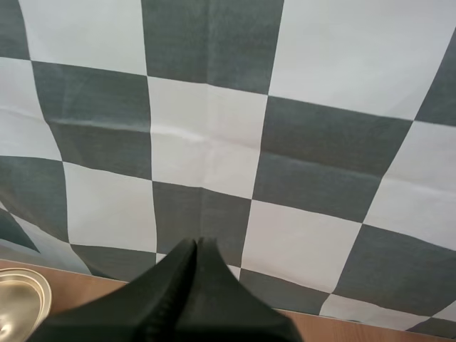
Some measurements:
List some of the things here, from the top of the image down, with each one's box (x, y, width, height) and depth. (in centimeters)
1. black and white checkered cloth: [0, 0, 456, 337], 33.8 cm
2. gold metal bowl: [0, 269, 52, 73], 43.7 cm

